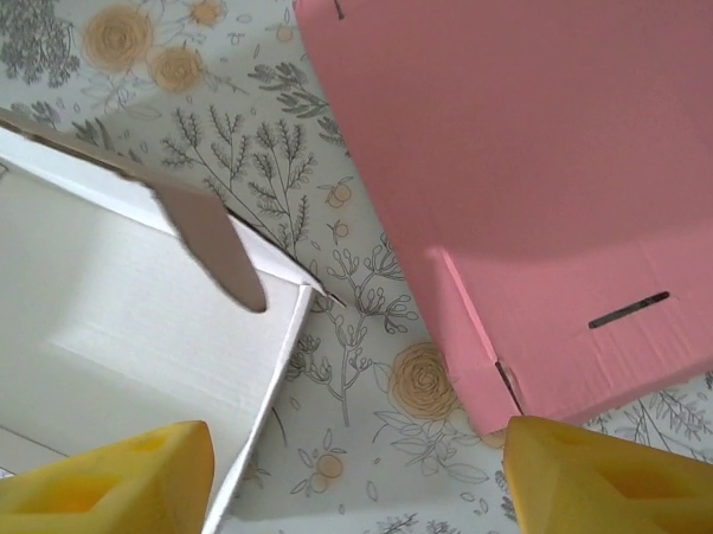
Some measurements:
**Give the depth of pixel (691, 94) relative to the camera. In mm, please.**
approximately 219mm

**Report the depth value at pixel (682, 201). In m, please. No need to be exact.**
approximately 0.22m

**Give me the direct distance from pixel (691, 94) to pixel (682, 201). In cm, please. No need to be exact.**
approximately 5cm

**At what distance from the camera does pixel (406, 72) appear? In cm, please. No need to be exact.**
approximately 24cm

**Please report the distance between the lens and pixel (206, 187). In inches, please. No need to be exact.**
approximately 10in

